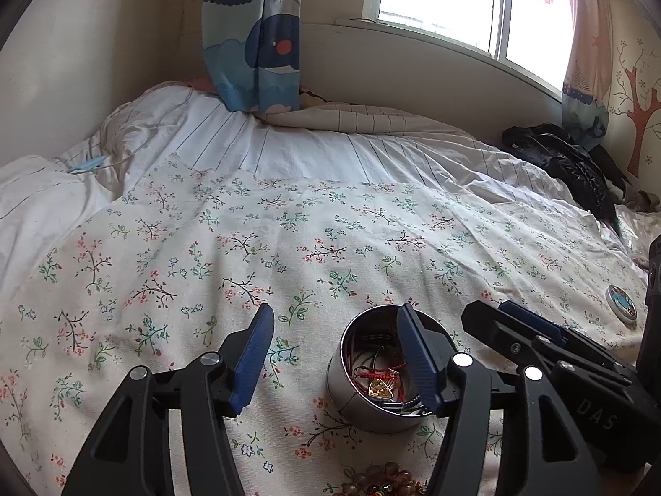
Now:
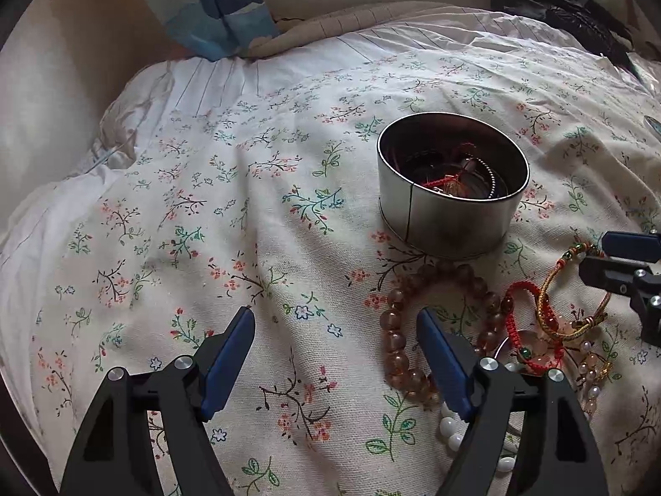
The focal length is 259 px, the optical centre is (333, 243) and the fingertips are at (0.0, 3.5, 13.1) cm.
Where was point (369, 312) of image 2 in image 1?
[296, 459]
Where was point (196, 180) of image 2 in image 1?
[172, 267]
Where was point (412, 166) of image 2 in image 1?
[366, 344]
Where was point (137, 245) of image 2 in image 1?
[102, 301]
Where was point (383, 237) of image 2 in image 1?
[322, 403]
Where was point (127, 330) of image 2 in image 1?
[87, 396]
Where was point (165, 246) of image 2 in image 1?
[132, 331]
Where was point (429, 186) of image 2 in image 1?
[371, 377]
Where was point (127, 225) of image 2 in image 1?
[97, 274]
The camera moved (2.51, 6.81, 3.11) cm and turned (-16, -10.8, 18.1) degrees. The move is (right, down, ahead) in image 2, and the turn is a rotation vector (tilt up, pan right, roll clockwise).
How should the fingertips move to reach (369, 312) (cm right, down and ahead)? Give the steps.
Match in image 1: (296, 459)
Lens distortion: too large to triangulate
Depth by eye ≈ 13.6 cm
Right of the camera ≈ 2.0 cm
Down from the camera ≈ 3.8 cm
Offset = (right, down, depth) - fingertips = (2.0, 3.8, 13.6) - (0.0, 3.5, 13.1) = (2.0, 0.3, 0.5) cm
Between the fingers? maybe
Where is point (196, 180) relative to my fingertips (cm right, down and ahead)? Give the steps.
Match in image 1: (172, 267)
Lens distortion: too large to triangulate
Depth by eye ≈ 24.6 cm
Right of the camera ≈ -14.7 cm
Down from the camera ≈ -6.8 cm
Offset = (right, down, depth) - fingertips = (-14.7, -6.8, 24.6) - (0.0, 3.5, 13.1) = (-14.7, -10.3, 11.5) cm
Between the fingers? no
